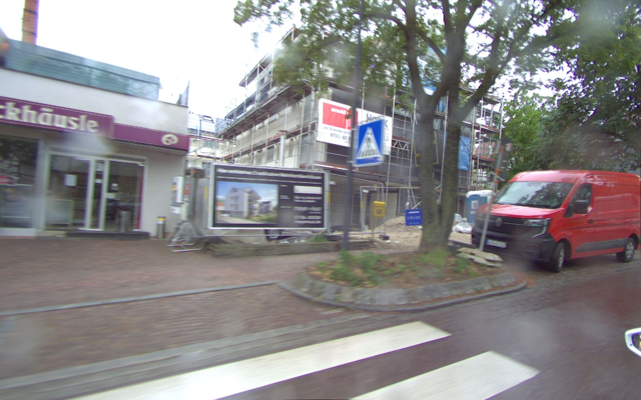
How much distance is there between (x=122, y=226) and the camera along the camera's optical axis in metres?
10.2

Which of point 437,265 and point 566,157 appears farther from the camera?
point 566,157

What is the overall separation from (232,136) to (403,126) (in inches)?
1161

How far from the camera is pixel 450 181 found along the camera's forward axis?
292 inches

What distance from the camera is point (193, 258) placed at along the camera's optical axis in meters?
7.32

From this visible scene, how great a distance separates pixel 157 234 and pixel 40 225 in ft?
9.85

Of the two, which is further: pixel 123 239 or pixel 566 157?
pixel 566 157

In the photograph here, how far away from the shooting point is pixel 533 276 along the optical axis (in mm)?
6974

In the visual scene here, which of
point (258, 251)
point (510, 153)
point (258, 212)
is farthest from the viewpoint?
point (510, 153)

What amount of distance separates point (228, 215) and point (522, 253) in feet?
23.6

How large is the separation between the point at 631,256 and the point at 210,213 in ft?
39.8

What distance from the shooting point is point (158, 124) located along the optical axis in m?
10.8

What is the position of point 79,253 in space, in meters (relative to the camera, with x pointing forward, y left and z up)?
(7.10, 5.26, -1.07)

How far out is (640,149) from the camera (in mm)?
13815

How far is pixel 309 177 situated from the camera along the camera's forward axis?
953 cm

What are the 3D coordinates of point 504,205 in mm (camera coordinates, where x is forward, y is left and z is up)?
(8156, -4500, -82)

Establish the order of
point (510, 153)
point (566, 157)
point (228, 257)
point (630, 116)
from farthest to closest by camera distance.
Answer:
point (510, 153) → point (566, 157) → point (630, 116) → point (228, 257)

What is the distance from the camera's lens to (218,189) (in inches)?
334

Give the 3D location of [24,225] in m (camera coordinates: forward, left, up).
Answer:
(8.74, 7.92, -0.60)

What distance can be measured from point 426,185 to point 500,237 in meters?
2.38

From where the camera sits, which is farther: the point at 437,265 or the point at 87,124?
the point at 87,124

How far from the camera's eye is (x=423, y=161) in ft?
24.3

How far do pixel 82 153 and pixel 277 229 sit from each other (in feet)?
20.4
